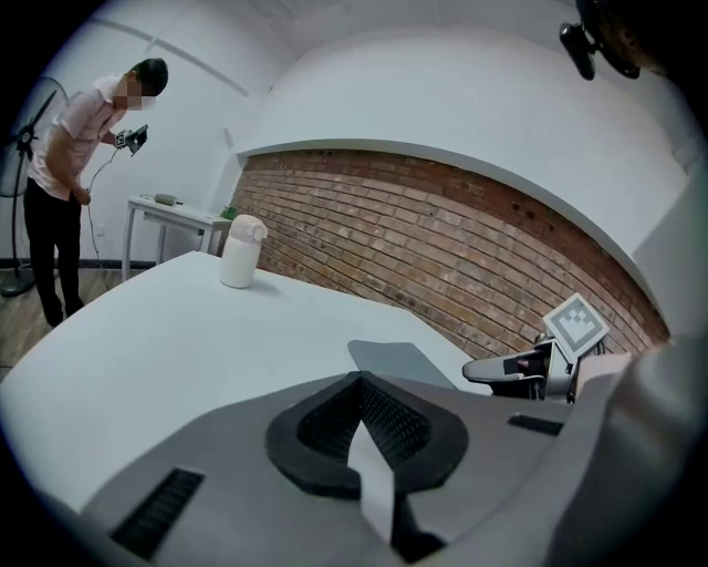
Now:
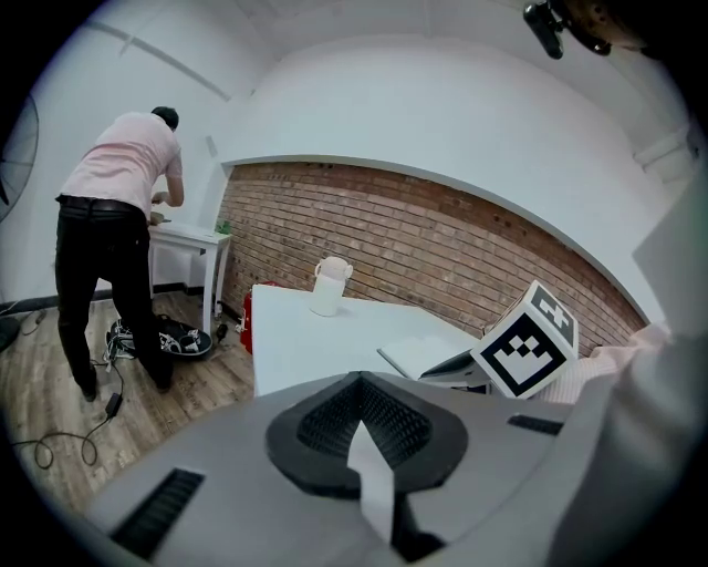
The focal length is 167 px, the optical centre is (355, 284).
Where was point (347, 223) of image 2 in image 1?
[339, 209]
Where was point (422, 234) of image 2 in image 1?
[419, 221]
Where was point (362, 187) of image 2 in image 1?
[358, 172]
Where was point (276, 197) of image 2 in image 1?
[278, 185]
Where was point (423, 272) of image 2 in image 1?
[417, 268]
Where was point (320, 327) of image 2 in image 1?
[207, 292]
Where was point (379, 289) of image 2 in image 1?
[365, 284]
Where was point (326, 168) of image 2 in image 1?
[326, 155]
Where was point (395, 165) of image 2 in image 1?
[390, 143]
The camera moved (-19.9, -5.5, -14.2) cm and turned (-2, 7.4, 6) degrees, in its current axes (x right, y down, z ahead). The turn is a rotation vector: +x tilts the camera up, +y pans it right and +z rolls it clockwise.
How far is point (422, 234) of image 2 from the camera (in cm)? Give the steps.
Match in image 1: (419, 221)
Lens distortion: small
Corrected for the turn = (419, 221) rotated by (2, -7.4, -6) degrees = (389, 212)
Shift in x = 389 − 422 = -33 px
Pixels from centre = 389 − 355 = 34 px
Depth = (focal length × move right − pixels from centre × move ahead) / shift = (167 × (-19.9) − 34 × (-14.2)) / (-33) = (-3323.3 − (-482.8)) / (-33) = -2840.5 / (-33) = 86.1 cm
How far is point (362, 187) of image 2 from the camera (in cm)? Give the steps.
Match in image 1: (358, 172)
Lens distortion: too large to triangulate
Estimated depth ≈ 94.8 cm
